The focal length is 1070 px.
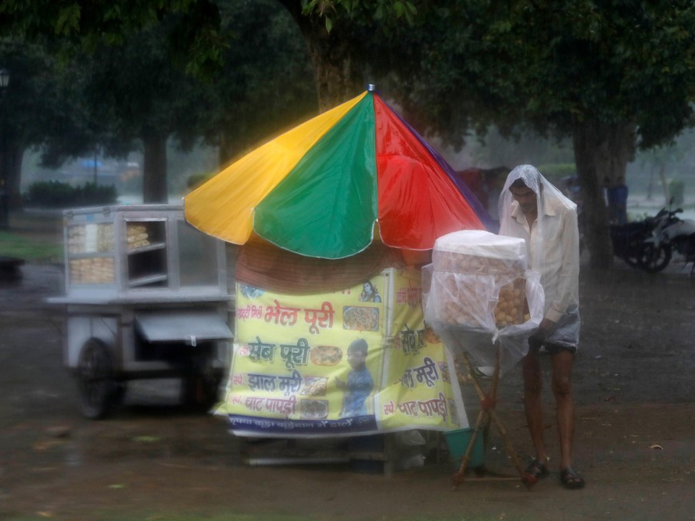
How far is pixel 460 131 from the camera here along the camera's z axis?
97.2ft

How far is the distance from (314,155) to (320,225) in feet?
1.75

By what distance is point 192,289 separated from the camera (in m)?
8.24

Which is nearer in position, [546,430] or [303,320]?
[303,320]

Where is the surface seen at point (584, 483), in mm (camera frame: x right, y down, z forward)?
(1380, 1298, 6228)

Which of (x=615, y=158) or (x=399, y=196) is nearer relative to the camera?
(x=399, y=196)

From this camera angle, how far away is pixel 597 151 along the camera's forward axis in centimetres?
2321

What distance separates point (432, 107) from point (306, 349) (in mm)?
16669

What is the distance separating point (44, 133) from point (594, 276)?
2828 cm

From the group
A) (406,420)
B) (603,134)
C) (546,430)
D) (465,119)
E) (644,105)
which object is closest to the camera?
(406,420)

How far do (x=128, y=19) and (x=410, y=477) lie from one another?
5.55 meters

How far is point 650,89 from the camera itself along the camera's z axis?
59.6ft

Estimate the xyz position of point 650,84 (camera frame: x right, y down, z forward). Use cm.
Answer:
(513, -298, 1807)

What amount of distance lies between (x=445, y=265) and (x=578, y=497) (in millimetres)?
1521

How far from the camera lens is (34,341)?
1279 centimetres

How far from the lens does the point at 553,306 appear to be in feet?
20.1

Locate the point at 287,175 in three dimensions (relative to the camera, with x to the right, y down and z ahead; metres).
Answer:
(-0.37, -0.53, 6.65)

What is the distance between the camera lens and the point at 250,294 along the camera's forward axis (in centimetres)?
685

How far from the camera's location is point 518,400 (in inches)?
363

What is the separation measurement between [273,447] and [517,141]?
3359cm

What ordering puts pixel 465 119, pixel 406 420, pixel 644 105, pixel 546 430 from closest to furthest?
1. pixel 406 420
2. pixel 546 430
3. pixel 644 105
4. pixel 465 119

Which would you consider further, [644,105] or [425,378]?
[644,105]

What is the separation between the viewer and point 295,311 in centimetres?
664
